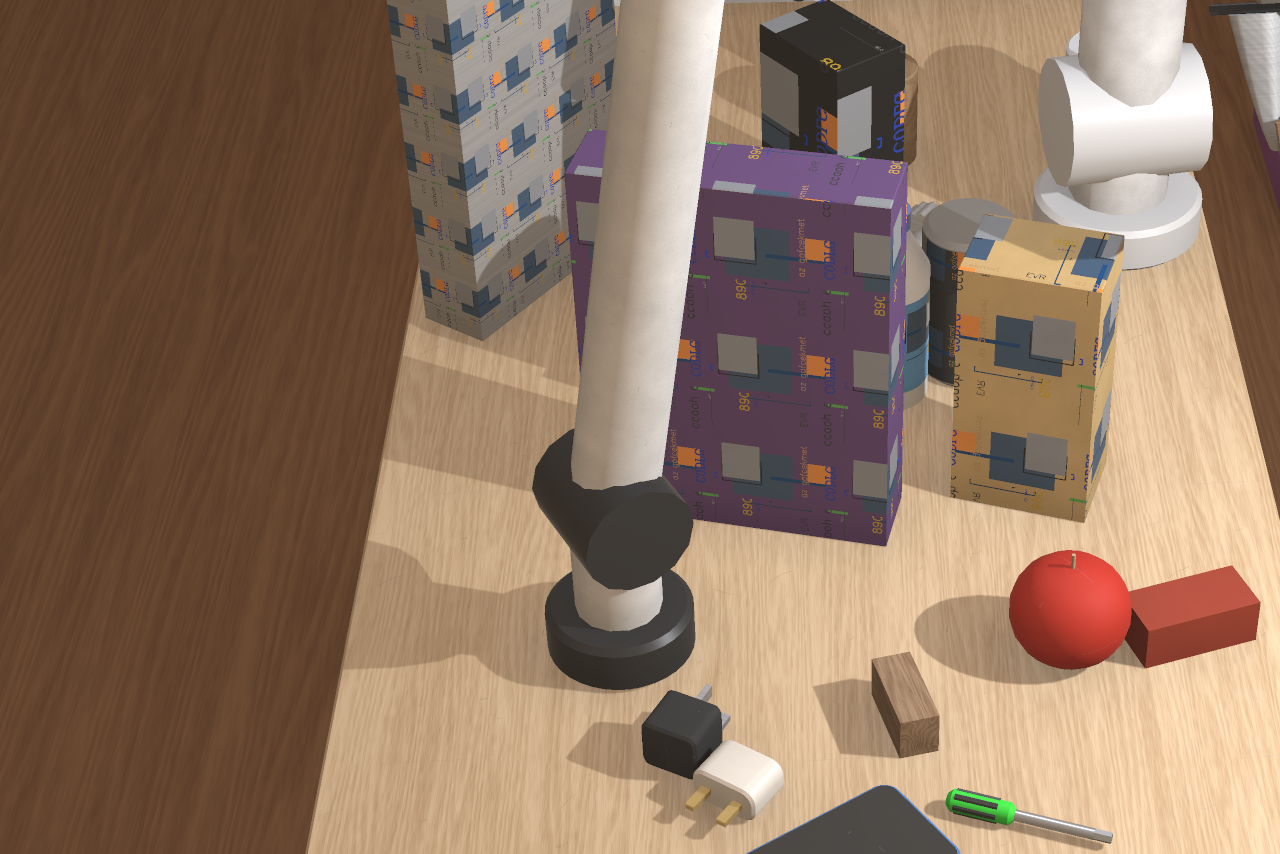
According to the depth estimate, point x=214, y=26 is 3.88 m from the camera.
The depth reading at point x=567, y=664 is 1.57 m.
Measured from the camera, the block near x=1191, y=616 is 1.56 m away.
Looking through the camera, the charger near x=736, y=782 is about 1.47 m away.
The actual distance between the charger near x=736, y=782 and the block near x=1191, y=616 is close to 0.31 m.
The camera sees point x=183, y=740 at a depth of 2.66 m.
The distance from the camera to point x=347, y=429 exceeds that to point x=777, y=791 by 1.58 m.
